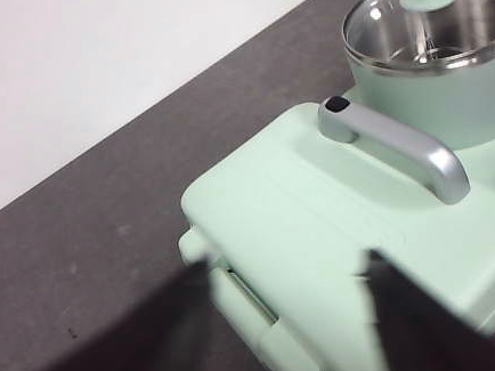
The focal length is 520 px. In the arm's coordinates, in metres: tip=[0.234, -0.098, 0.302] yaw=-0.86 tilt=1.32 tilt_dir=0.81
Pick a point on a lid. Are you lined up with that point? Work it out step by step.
Lid: at (441, 18)
Where the gripper would land if it went straight down: below the image
Offset right in the image ≈ 0.094 m
Offset up in the image ≈ 0.344 m
Image right, in the arm's axes = (cos(yaw), sin(yaw)) = (cos(-0.86), sin(-0.86)) = (0.652, -0.758)
Image up, in the arm's axes = (-sin(yaw), cos(yaw)) = (0.758, 0.652)
Move = offset right · image right + offset up · image up = 0.094 · (0.652, -0.758) + 0.344 · (0.758, 0.652) = (0.322, 0.153) m
Target = tip + move = (0.234, -0.098) + (0.322, 0.153) = (0.556, 0.055) m
Distance to move = √(0.322² + 0.153²) = 0.357 m
Lined up (within 0.02 m)? 0.357 ≥ 0.02, so no
